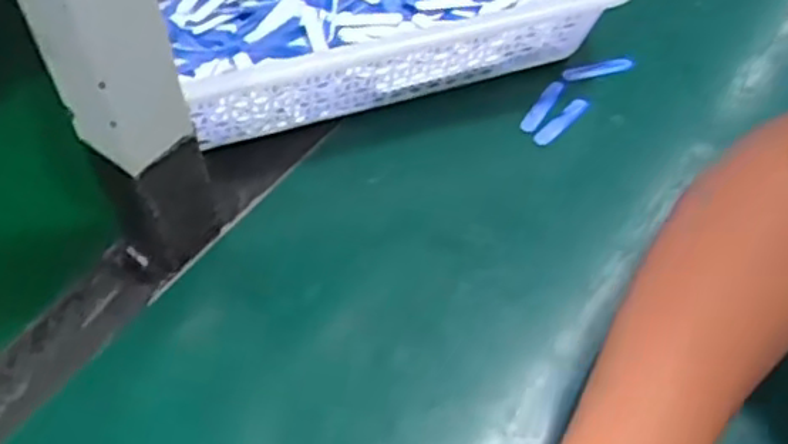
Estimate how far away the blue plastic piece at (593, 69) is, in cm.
58.6
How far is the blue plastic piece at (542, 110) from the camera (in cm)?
56.6
